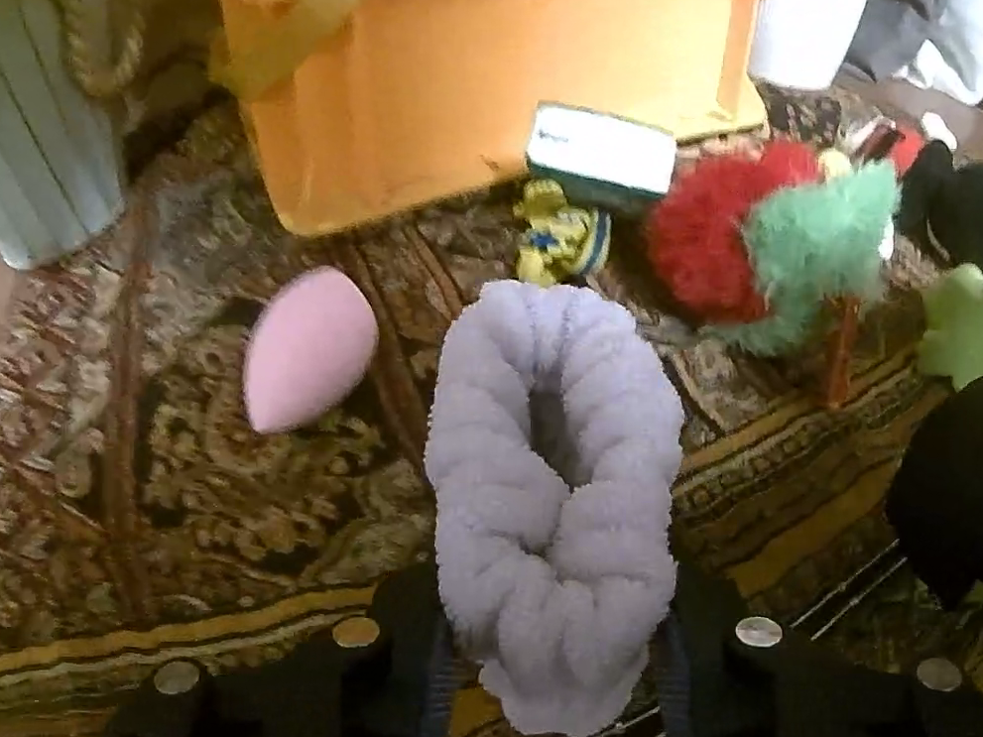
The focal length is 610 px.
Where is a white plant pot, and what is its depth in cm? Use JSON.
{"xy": [807, 23], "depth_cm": 40.0}
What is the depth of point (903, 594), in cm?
14.9
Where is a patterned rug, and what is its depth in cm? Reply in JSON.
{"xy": [124, 529], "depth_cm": 15.0}
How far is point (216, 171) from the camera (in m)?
0.299
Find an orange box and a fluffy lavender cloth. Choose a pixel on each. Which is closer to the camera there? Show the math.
Orange box: at (592, 9), depth ≈ 24.9 cm
Fluffy lavender cloth: at (587, 551), depth ≈ 8.8 cm
Comparison: 8.8 < 24.9
Closer: fluffy lavender cloth
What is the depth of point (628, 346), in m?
0.119
